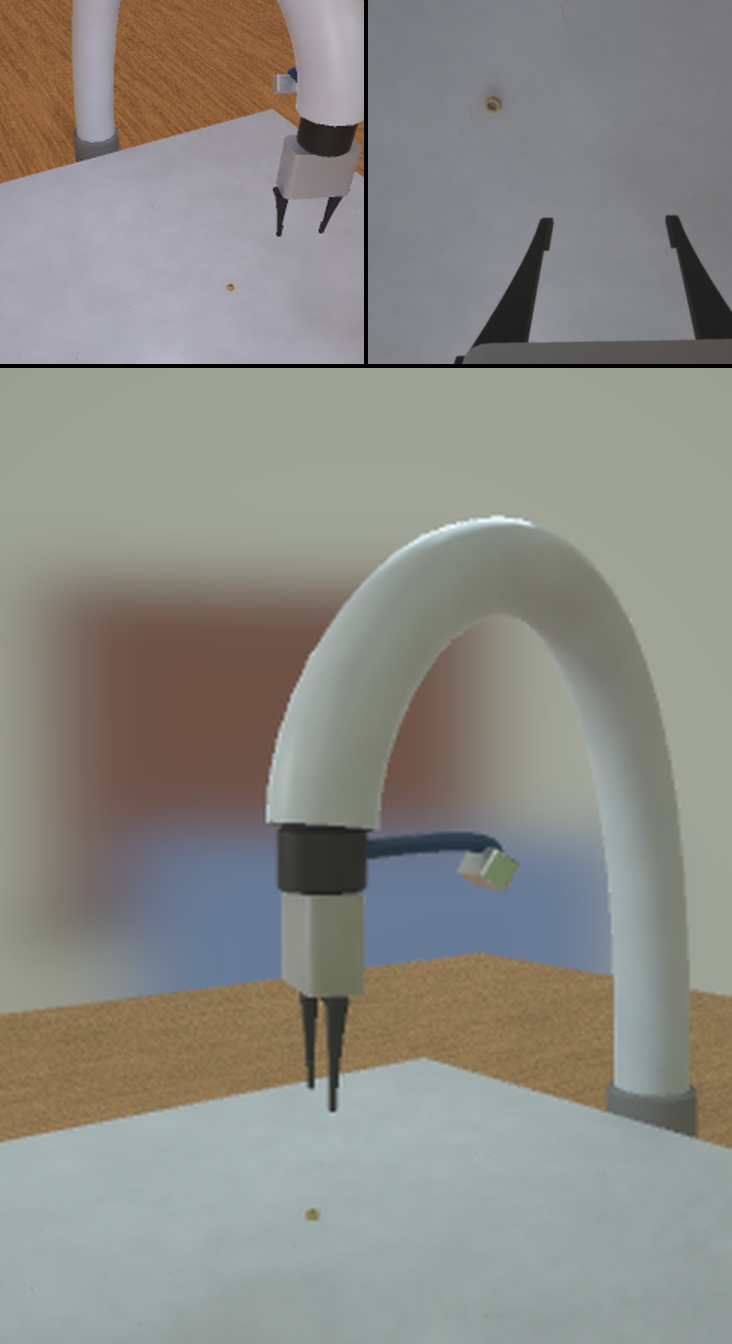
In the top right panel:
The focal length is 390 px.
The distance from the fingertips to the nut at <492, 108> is 13.8 cm.
